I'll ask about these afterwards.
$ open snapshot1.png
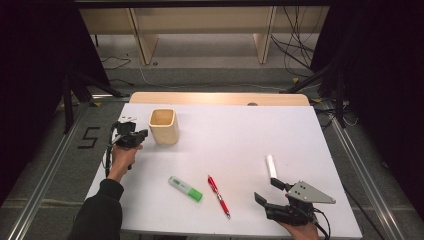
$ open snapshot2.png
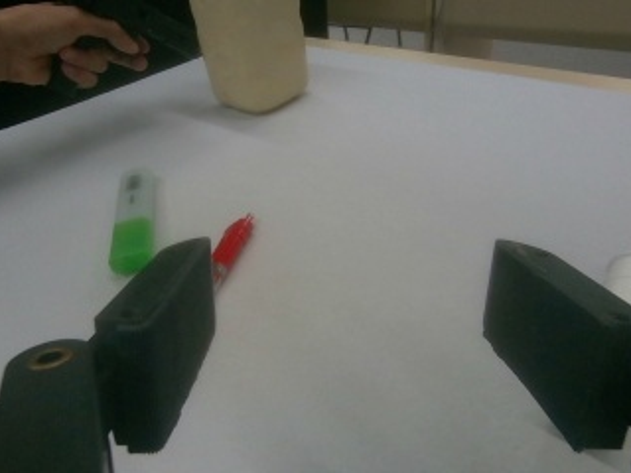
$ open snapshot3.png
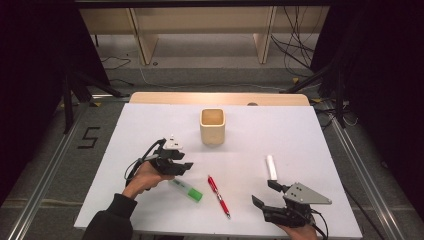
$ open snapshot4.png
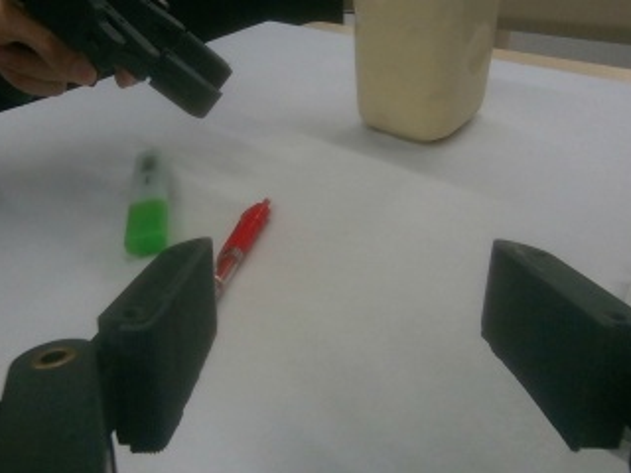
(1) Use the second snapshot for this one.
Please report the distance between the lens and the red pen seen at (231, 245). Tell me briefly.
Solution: Looks like 25.7 cm.
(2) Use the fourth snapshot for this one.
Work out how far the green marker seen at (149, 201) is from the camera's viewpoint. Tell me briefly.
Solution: I'd estimate 27.3 cm.
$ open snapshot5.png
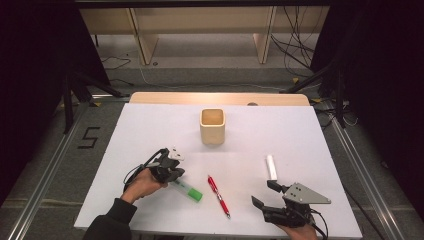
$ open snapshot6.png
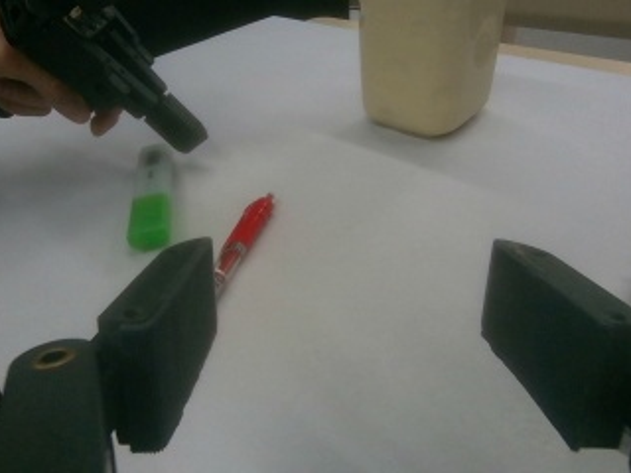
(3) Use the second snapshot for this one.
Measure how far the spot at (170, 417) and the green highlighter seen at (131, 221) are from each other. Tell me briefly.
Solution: Somewhere around 22.8 cm.
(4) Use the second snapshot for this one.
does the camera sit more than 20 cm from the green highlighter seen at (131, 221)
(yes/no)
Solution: Yes
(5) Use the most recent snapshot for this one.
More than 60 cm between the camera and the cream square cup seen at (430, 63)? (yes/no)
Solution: No
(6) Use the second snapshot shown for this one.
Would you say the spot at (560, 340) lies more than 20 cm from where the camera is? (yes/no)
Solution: No
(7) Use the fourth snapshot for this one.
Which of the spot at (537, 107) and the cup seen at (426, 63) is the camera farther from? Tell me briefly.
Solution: The spot at (537, 107), by depth.
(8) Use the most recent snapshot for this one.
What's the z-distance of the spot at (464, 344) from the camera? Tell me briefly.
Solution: About 18.8 cm.
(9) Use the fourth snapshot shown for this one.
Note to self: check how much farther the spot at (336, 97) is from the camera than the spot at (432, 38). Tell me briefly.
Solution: Something like 13.5 cm.
